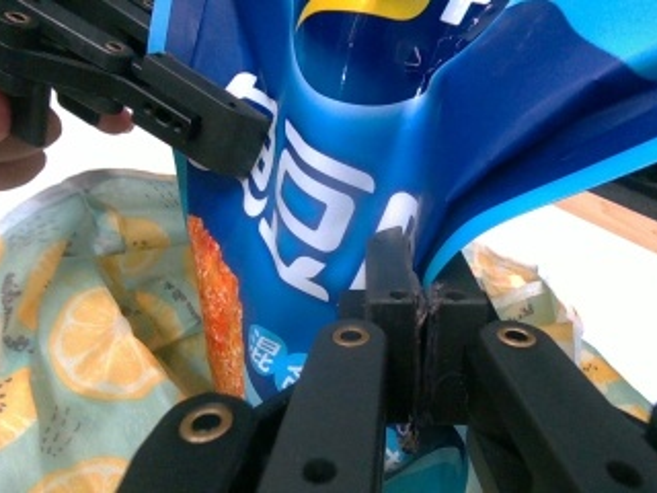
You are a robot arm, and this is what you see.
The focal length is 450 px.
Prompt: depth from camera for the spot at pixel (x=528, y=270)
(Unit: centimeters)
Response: 23 cm from the camera.

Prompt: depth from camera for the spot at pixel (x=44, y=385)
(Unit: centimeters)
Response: 15 cm from the camera.

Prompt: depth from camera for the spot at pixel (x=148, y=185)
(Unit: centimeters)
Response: 21 cm from the camera.

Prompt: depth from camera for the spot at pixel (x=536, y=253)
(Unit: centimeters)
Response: 32 cm from the camera.

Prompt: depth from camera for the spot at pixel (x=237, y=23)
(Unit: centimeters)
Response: 14 cm from the camera.

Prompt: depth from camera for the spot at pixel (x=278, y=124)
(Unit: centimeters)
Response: 14 cm from the camera.

